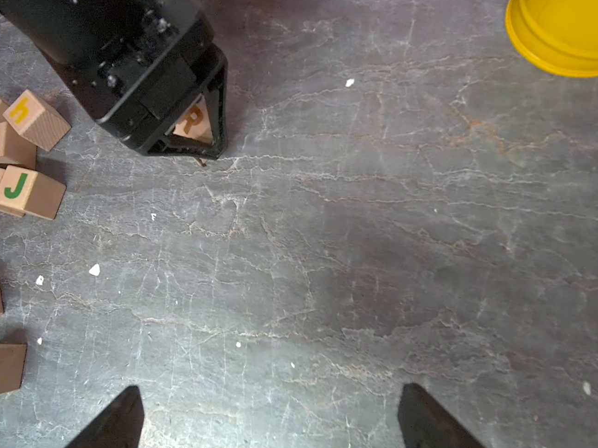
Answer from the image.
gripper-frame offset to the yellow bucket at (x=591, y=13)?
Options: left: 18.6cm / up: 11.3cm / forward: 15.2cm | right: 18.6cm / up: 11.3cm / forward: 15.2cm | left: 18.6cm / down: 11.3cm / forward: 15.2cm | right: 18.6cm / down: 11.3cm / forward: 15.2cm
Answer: right: 18.6cm / up: 11.3cm / forward: 15.2cm
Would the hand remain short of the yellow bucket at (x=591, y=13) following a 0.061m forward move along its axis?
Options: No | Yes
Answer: Yes
